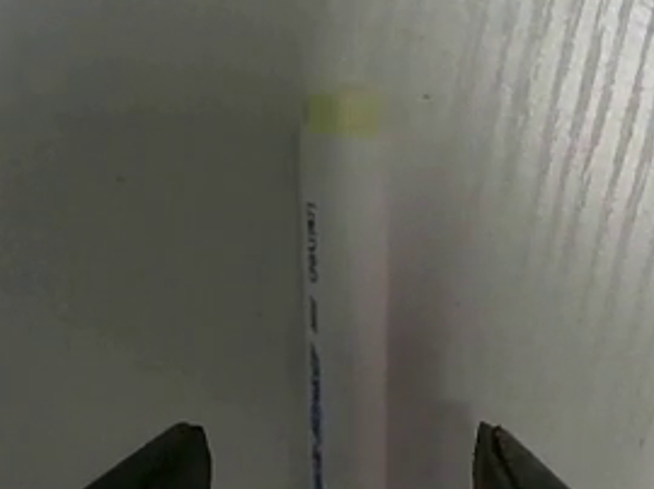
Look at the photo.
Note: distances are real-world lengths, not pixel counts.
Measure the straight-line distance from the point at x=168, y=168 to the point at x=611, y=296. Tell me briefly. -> It's about 73 millimeters.
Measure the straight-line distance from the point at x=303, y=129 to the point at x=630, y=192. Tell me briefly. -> It's about 51 millimeters.
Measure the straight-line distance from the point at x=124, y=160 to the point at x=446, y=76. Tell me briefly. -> It's about 51 millimeters.
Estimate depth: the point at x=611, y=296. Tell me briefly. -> The point at x=611, y=296 sits about 150 millimeters away.
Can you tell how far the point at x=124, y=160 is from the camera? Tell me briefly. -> Maybe 150 millimeters.
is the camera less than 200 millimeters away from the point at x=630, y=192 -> Yes.
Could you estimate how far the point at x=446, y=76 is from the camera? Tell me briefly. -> Estimated at 145 millimeters.
